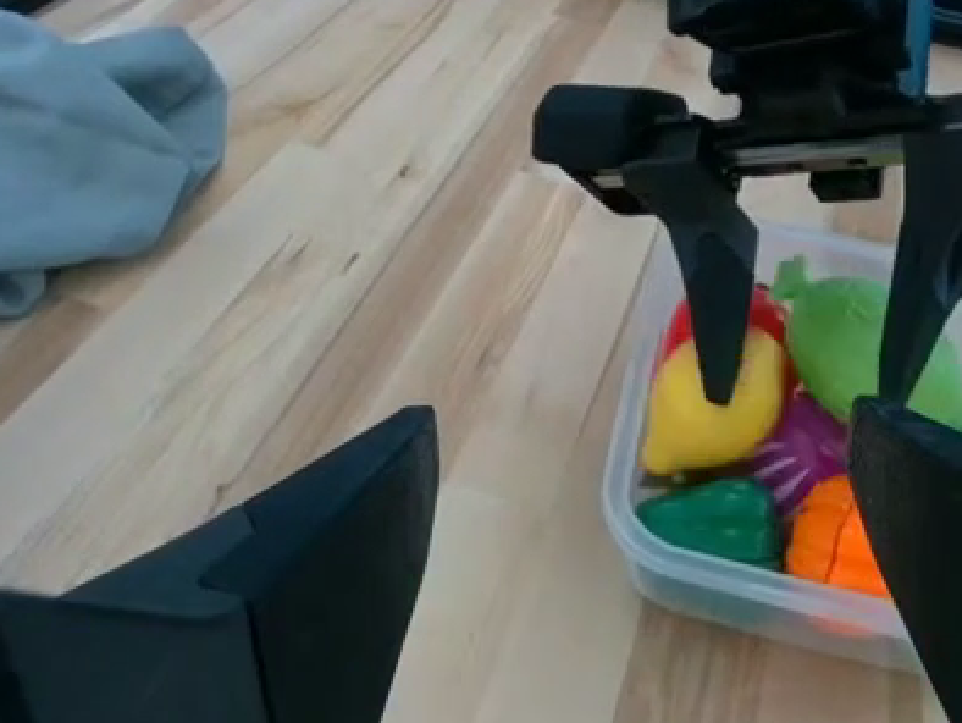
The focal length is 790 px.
Question: Is the gripper going to be short of the grey cloth at column 3, row 157 even after moving 140 mm in the direction it points? Answer yes or no.
Answer: yes

Question: How far sideways must you move the gripper to be aligned with the grey cloth at column 3, row 157, in millimeters?
Answer: left 266

